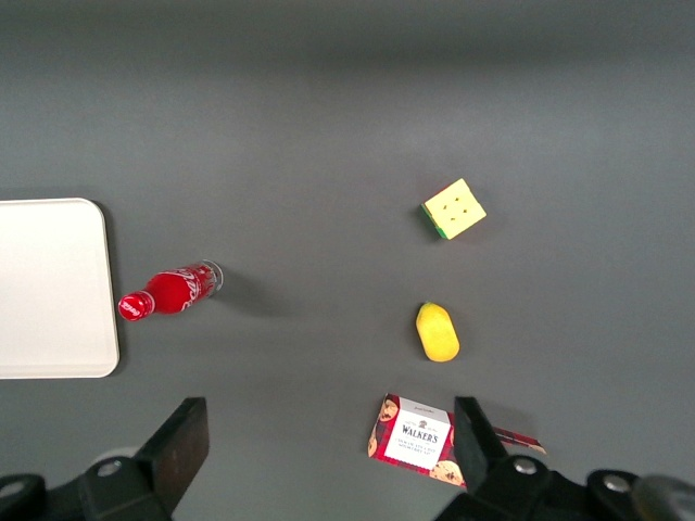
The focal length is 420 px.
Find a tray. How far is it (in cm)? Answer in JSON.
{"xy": [48, 288], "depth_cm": 61.1}
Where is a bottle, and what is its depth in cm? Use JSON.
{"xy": [173, 292], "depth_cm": 47.9}
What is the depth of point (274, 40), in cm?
56.5
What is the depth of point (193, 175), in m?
0.59
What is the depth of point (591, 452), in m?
0.61
